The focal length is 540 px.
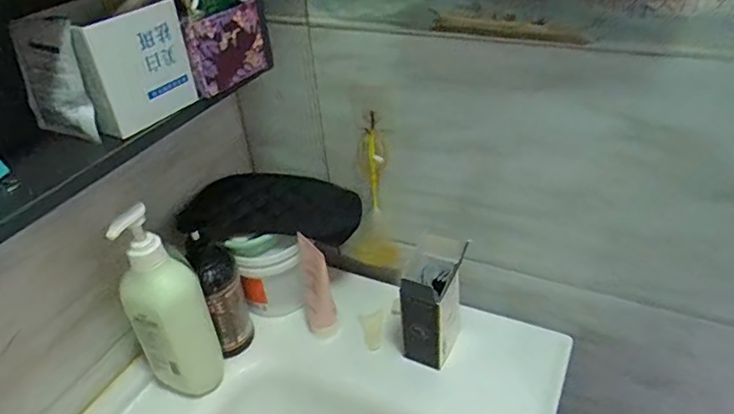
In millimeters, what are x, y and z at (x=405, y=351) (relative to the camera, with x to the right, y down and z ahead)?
(50, 185, 683)

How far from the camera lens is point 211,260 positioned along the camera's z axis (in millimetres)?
628

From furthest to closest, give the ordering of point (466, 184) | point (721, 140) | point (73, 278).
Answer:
point (466, 184) > point (73, 278) > point (721, 140)

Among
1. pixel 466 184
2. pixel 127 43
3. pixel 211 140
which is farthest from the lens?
pixel 211 140

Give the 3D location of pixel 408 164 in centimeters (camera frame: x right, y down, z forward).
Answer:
(5.3, -5.4, 68.3)

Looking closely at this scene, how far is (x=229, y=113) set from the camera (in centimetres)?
75.5

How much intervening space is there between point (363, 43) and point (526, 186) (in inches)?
9.93

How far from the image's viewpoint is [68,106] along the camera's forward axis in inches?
17.69

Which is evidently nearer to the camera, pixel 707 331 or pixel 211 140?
pixel 707 331

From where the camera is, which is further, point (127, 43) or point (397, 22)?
point (397, 22)

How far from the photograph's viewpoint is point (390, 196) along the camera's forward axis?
0.72m

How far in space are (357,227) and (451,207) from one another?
13.9cm

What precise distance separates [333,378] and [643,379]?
412 millimetres

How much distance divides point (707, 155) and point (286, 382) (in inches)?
21.15

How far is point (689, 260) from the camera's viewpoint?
1.947ft

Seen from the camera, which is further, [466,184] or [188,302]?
[466,184]

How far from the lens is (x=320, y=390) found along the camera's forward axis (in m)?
0.68

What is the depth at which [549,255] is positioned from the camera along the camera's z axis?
26.60 inches

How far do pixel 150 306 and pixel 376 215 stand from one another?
319 mm

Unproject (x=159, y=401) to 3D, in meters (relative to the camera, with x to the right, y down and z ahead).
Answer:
(-0.253, 0.237, 0.652)

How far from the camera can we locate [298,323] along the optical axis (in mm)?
737

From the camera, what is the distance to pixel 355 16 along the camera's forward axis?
23.61 inches

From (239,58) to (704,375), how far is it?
2.166ft
